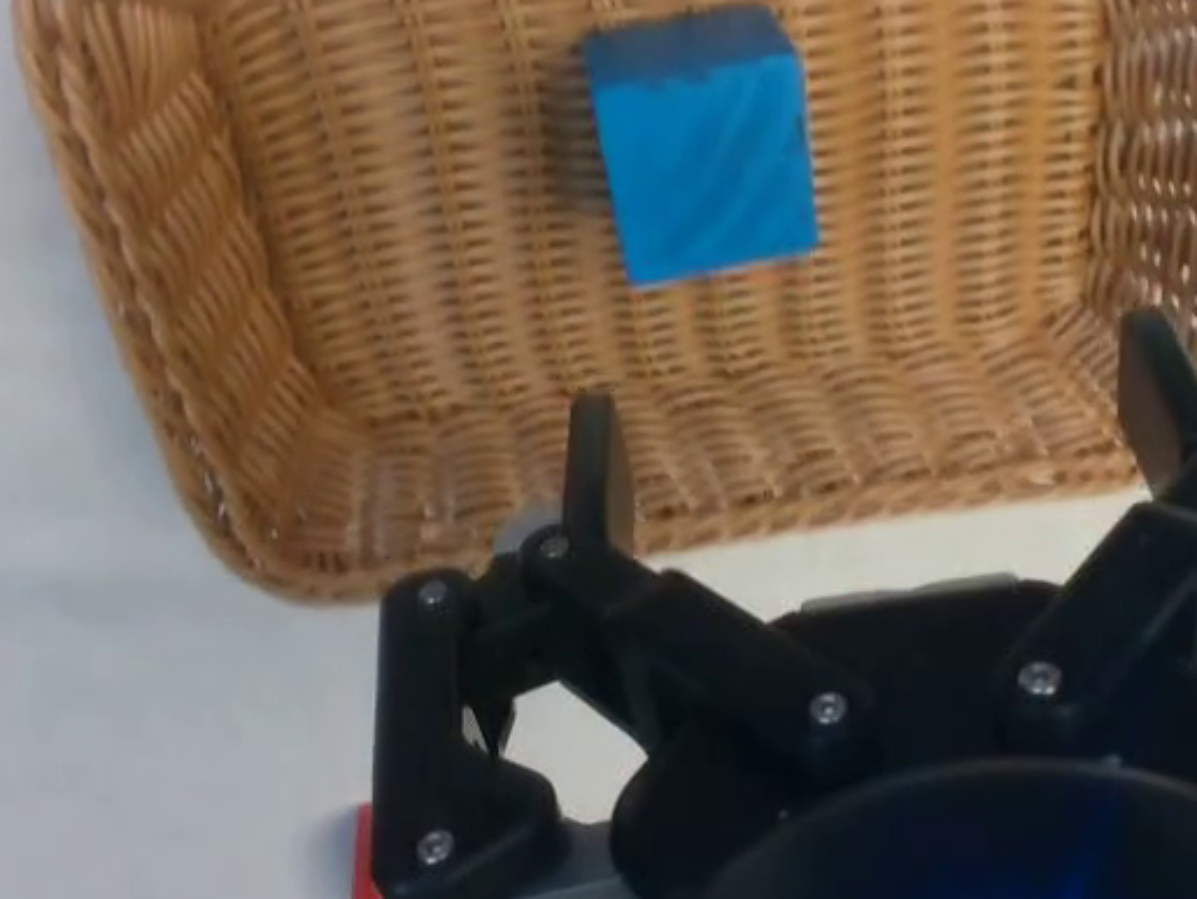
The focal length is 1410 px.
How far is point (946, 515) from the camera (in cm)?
50.2
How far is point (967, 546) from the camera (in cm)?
51.2
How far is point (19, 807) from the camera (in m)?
0.523
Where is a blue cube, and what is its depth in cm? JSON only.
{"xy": [697, 94], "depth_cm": 33.3}
